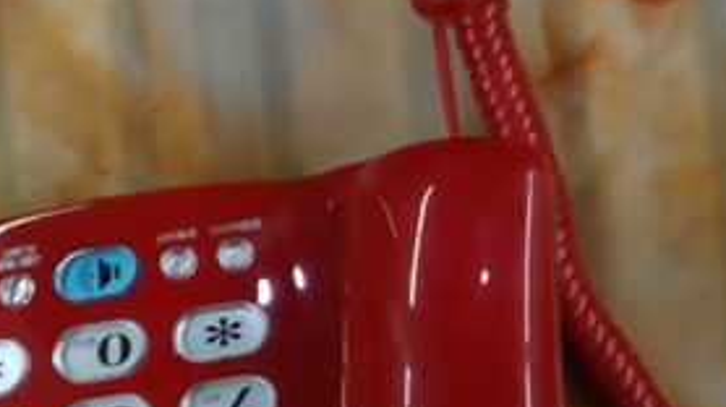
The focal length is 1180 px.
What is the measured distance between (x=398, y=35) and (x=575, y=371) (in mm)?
102

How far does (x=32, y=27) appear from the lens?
33.6cm

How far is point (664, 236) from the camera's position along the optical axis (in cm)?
30.8

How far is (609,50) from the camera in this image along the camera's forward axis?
1.027 ft

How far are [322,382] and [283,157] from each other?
0.070m

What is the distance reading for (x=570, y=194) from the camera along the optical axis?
312mm

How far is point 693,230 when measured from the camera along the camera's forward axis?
30.7 cm

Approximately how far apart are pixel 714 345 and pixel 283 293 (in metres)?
0.114

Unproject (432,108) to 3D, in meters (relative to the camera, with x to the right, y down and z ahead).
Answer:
(0.019, -0.026, 0.319)

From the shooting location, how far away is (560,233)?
299mm

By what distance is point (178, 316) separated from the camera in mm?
291

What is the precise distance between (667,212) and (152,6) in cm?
15.1

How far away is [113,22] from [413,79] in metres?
0.085

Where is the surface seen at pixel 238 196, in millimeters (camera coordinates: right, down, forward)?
(-31, -2, 299)

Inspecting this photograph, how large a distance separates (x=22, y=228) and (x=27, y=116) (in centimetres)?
4.2

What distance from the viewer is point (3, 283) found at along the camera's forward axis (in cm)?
30.1

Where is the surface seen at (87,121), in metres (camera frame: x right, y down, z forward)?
(-0.076, -0.022, 0.332)

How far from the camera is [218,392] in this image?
284 millimetres
